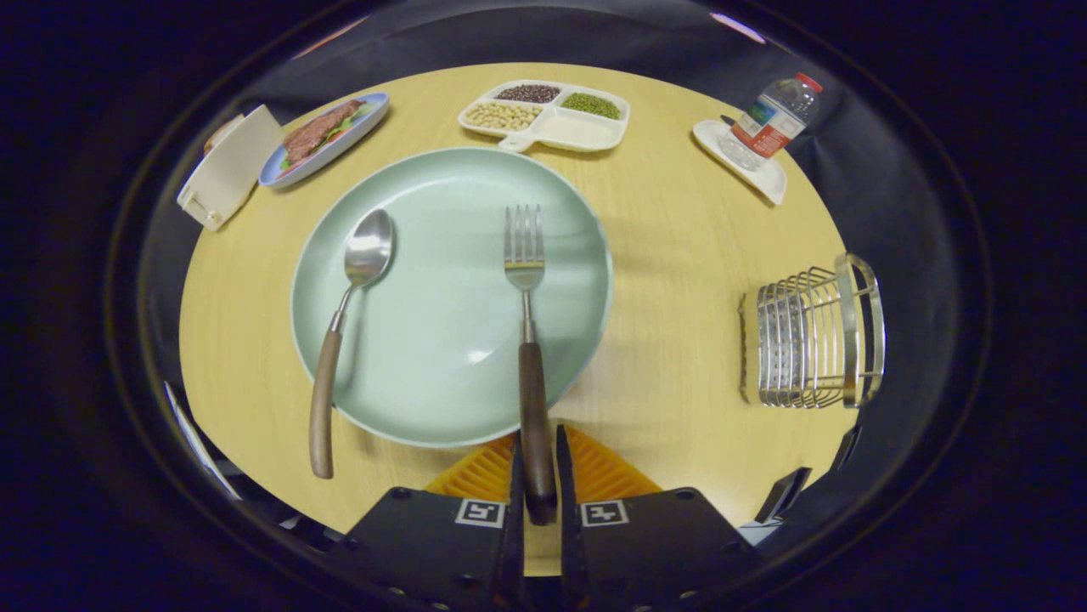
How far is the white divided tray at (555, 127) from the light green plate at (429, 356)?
I'd say 239mm.

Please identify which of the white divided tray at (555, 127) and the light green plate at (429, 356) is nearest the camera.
Pretty sure it's the light green plate.

